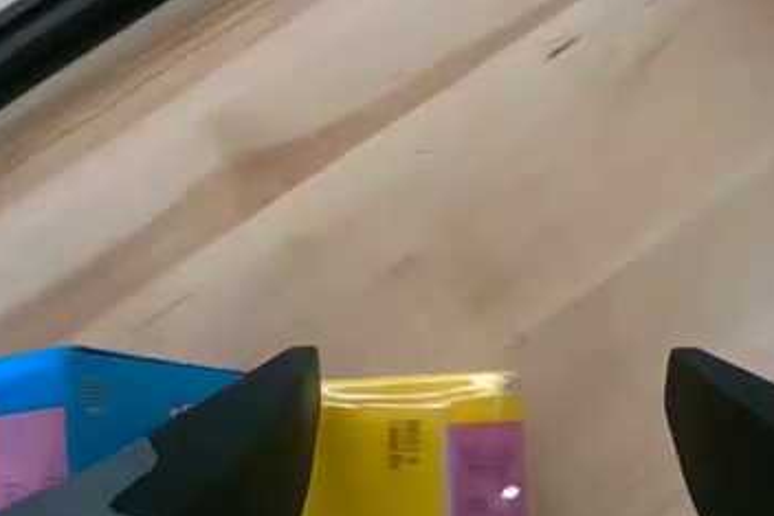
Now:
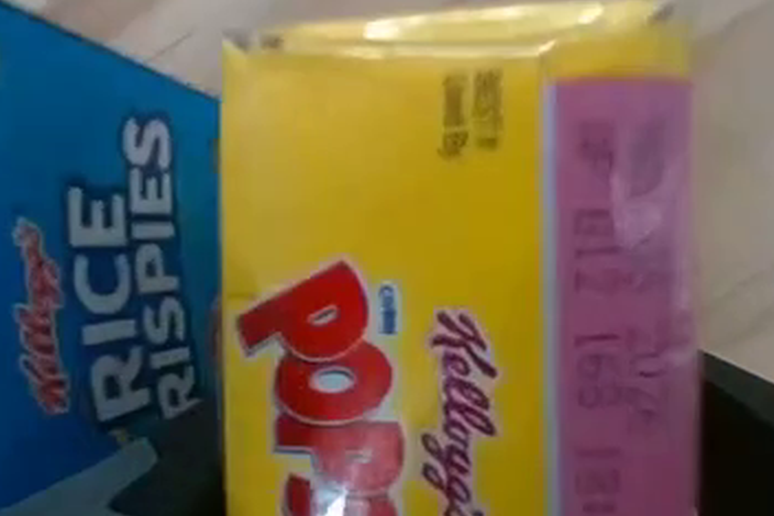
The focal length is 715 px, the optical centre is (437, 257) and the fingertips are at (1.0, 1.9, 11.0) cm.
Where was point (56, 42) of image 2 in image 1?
[144, 369]
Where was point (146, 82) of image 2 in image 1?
[184, 375]
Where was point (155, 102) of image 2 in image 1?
[186, 388]
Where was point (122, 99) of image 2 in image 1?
[169, 393]
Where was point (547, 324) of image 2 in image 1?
out of view
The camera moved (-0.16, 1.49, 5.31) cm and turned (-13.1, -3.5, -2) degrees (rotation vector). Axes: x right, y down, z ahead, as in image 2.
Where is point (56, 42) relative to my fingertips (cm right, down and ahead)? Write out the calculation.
In image 1: (144, 369)
Lens distortion: small
With the camera's turn undone = (144, 369) rotated by (13.1, 3.5, 2) degrees = (195, 195)
Parallax in y = 195 − 42 = 153 px
Pixels from centre = 195 − 257 = -62 px
Depth = (focal length × move down − pixels from centre × move ahead) / parallax = (715 × 1.49 − (-62) × 5.31) / 153 = (1065.35 − (-329.22)) / 153 = 1394.57 / 153 = 9.1 cm
Right of the camera = (x − centre x) × depth / focal length = (56 − 437) × 9.1 / 715 = -4.8 cm
Down from the camera = (y − centre y) × depth / focal length = (42 − 257) × 9.1 / 715 = -2.7 cm
From the fingertips = (right, down, depth) − fingertips = (-4.8, -2.7, 9.1) − (1.0, 1.9, 11.0) = (-5.8, -4.6, -1.9) cm
Would the fingertips close on that exact spot? no
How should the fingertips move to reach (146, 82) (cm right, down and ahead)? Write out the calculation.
In image 1: (184, 375)
Lens distortion: small
With the camera's turn undone = (184, 375) rotated by (13.1, 3.5, 2) degrees = (234, 202)
Parallax in y = 202 − 82 = 120 px
Pixels from centre = 202 − 257 = -55 px
Depth = (focal length × move down − pixels from centre × move ahead) / parallax = (715 × 1.49 − (-55) × 5.31) / 120 = (1065.35 − (-292.05)) / 120 = 1357.4 / 120 = 11.3 cm
Right of the camera = (x − centre x) × depth / focal length = (146 − 437) × 11.3 / 715 = -4.6 cm
Down from the camera = (y − centre y) × depth / focal length = (82 − 257) × 11.3 / 715 = -2.8 cm
From the fingertips = (right, down, depth) − fingertips = (-4.6, -2.8, 11.3) − (1.0, 1.9, 11.0) = (-5.6, -4.7, 0.3) cm
Would the fingertips close on that exact spot? no
